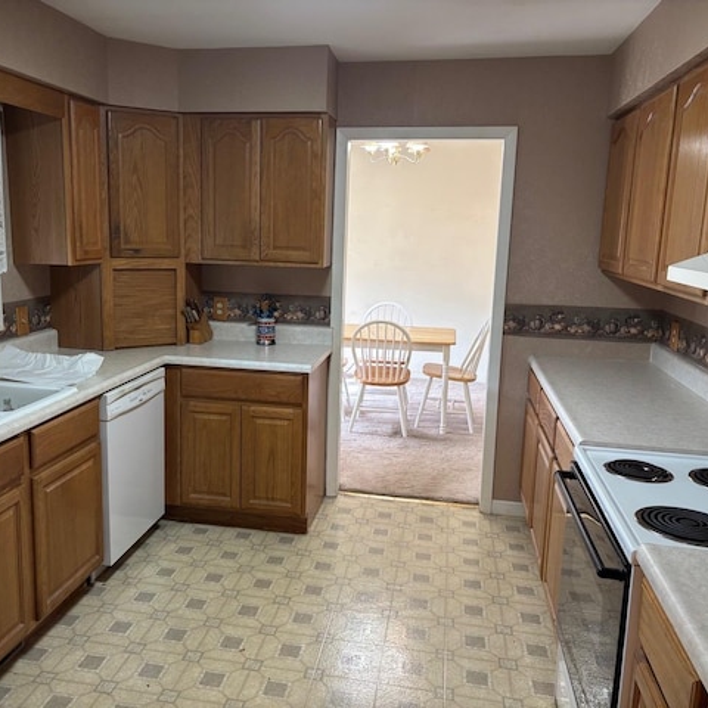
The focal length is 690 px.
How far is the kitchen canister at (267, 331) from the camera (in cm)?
372.5
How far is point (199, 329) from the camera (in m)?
3.71
